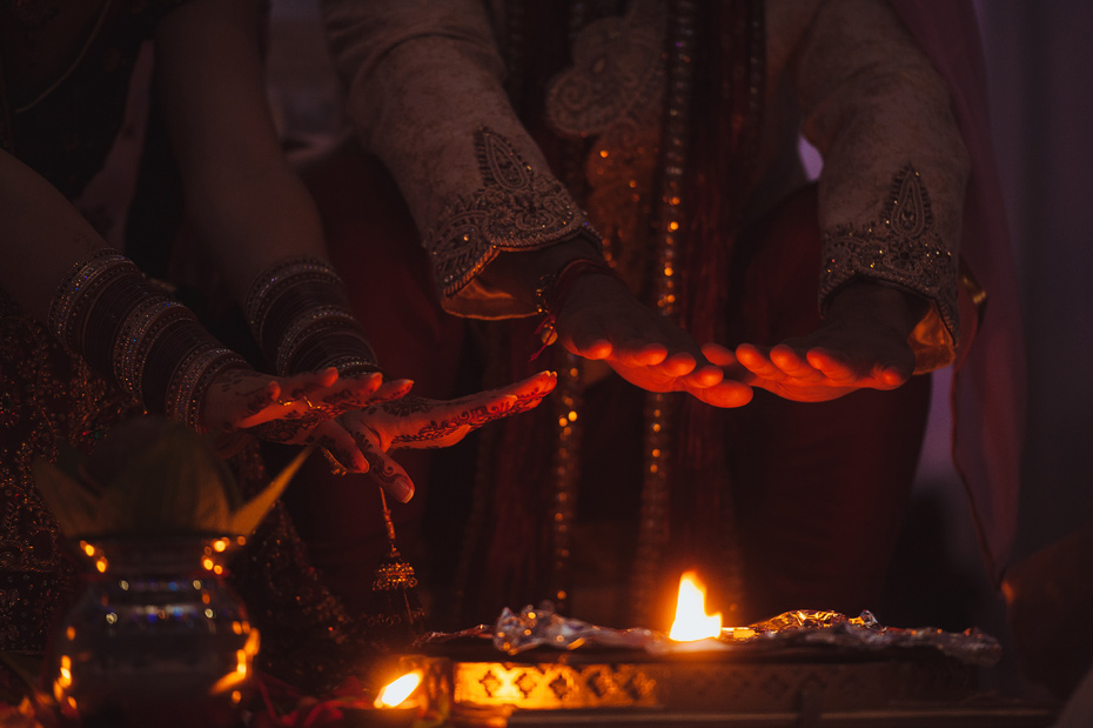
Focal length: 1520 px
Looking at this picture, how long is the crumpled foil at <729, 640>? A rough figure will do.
It comes to about 391mm.

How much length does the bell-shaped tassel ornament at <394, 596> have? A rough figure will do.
Somewhere around 129mm.

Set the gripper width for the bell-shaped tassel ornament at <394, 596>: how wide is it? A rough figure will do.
It measures about 37mm.

